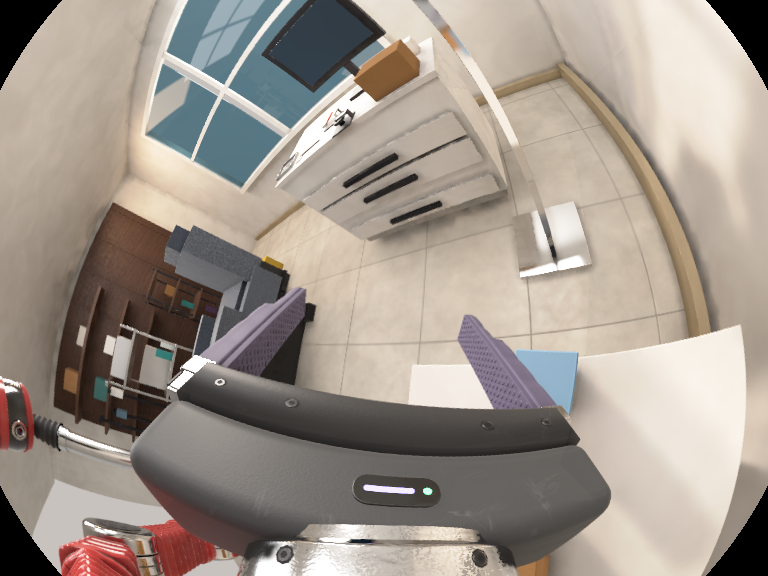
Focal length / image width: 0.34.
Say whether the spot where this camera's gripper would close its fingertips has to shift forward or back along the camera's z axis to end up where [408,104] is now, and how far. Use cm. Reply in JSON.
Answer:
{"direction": "forward", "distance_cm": 65.8}

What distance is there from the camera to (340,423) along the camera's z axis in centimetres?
6.2

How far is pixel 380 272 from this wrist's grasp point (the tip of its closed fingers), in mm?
1623

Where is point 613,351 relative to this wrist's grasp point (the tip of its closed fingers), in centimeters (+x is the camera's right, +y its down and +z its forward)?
(91.8, 23.2, 52.7)

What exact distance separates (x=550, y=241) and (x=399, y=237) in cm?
104.0

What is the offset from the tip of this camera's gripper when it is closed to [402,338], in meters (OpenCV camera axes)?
(0.107, 0.271, 1.282)

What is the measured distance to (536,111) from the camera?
4.449 feet

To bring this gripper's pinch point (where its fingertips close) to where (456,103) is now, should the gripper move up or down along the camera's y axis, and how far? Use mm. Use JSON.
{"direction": "up", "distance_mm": 753}

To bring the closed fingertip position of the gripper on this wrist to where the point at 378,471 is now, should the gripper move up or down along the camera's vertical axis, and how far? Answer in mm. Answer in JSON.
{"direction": "down", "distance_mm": 19}

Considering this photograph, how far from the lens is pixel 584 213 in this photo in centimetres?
98.7

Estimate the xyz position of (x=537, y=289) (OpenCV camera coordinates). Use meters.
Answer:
(0.710, 0.007, 1.062)

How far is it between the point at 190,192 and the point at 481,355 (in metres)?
4.746

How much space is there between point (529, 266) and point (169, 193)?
5133mm

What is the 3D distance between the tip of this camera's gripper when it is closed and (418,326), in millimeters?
1269

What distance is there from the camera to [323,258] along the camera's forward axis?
96.37 inches

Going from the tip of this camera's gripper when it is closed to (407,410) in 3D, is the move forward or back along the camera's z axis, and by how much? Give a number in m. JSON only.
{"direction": "back", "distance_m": 0.135}

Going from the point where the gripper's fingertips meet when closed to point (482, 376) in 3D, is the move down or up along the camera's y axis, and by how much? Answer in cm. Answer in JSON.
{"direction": "down", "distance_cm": 3.4}

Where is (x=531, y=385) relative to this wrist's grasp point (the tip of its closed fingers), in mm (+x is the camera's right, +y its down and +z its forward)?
(74, 26, -98)

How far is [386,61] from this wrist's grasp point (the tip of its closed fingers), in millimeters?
992

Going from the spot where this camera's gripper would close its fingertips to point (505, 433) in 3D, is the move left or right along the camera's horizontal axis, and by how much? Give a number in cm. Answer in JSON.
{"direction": "right", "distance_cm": 3.6}
